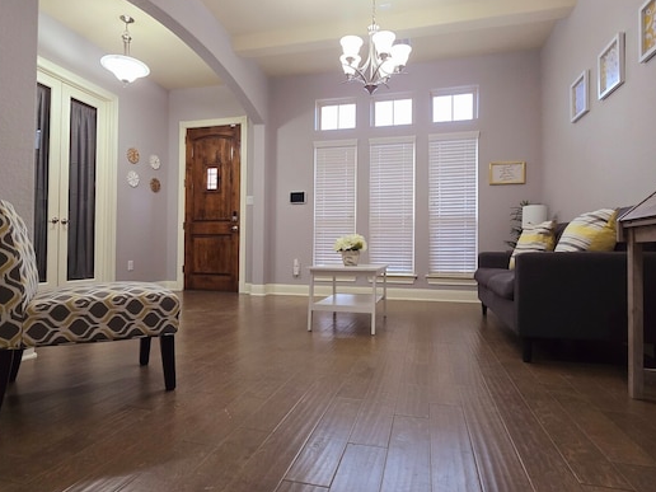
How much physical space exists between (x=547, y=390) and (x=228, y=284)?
4.78m

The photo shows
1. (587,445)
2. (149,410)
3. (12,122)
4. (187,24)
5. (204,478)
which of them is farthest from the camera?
(187,24)

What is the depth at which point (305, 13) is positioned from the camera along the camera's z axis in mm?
4123

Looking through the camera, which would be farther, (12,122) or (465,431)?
(12,122)

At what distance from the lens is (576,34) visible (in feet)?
11.9

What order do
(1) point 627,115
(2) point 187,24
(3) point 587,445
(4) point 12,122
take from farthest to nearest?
(2) point 187,24, (1) point 627,115, (4) point 12,122, (3) point 587,445

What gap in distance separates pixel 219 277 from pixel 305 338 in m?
3.42

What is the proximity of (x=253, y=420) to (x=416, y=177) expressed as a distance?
164 inches

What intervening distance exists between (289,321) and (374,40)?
2.54 m

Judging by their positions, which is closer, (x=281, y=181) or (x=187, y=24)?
(x=187, y=24)

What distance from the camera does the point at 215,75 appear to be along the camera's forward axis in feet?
18.1

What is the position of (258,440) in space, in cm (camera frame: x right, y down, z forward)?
(-23, 64, 125)

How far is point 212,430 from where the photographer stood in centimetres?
132

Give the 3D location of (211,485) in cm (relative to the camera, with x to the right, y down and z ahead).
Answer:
(-30, 62, 99)

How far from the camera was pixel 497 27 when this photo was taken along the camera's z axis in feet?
13.4

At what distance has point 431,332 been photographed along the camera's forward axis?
3.00m

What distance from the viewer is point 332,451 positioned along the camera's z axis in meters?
1.18

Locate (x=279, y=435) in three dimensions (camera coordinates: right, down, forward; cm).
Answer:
(-17, 64, 129)

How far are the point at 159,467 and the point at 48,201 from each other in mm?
4270

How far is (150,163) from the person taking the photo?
563cm

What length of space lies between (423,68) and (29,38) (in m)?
4.24

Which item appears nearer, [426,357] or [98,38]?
[426,357]

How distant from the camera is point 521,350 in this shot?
2425 mm
